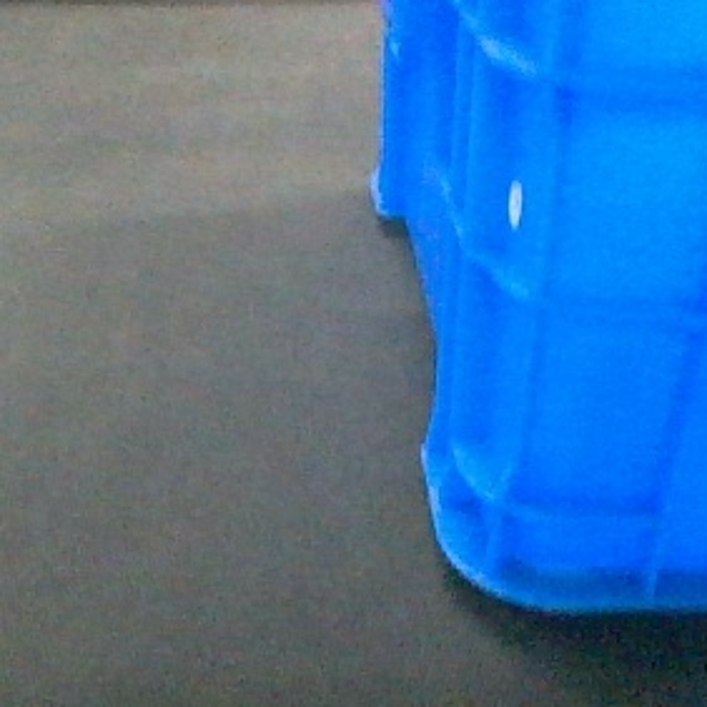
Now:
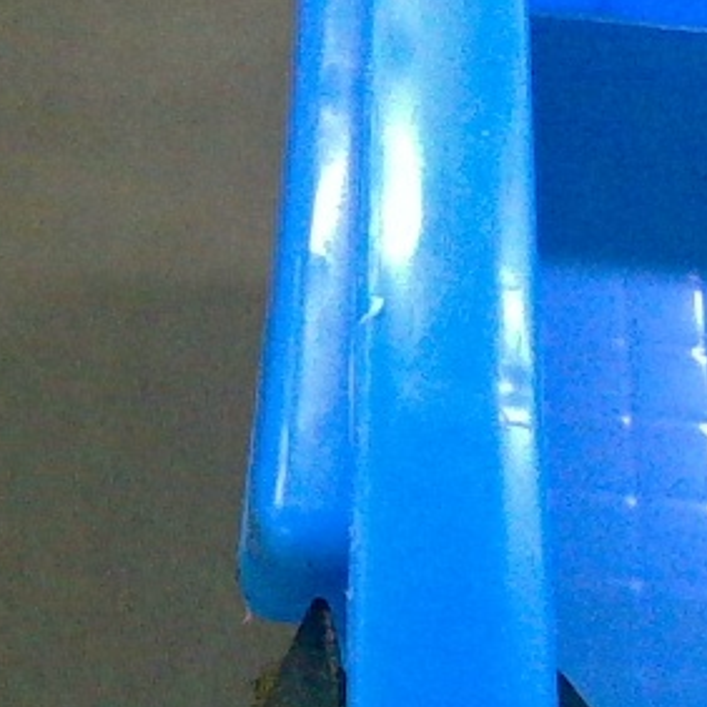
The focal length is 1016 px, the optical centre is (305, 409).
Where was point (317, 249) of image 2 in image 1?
moved
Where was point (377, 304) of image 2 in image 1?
out of view
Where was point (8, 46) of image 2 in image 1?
[116, 123]
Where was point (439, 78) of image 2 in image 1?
out of view
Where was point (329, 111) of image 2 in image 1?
moved
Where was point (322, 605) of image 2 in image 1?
on the gripper
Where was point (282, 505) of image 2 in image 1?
moved
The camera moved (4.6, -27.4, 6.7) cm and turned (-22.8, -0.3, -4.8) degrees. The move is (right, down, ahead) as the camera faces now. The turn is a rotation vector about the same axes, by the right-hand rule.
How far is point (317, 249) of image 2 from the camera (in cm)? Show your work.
Same point in image 1: it moved, so can't triangulate
Estimated depth ≈ 8.9 cm
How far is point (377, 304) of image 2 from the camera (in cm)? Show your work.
Same point in image 1: out of view, so can't triangulate
Estimated depth ≈ 8.3 cm
